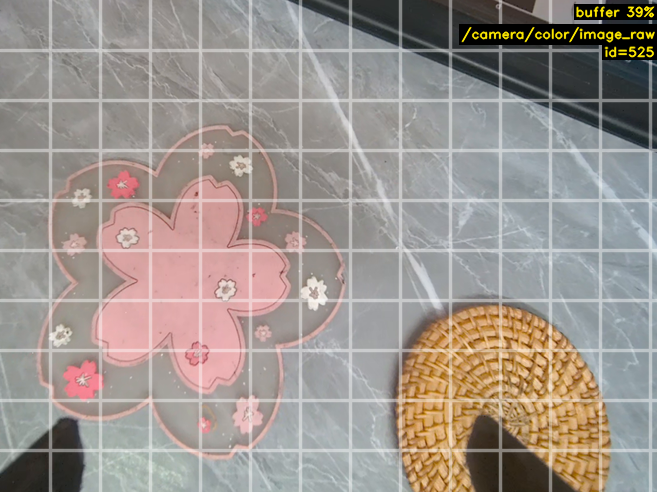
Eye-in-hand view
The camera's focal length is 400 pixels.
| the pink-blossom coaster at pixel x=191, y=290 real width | 6 in |
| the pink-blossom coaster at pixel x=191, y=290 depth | 8 in |
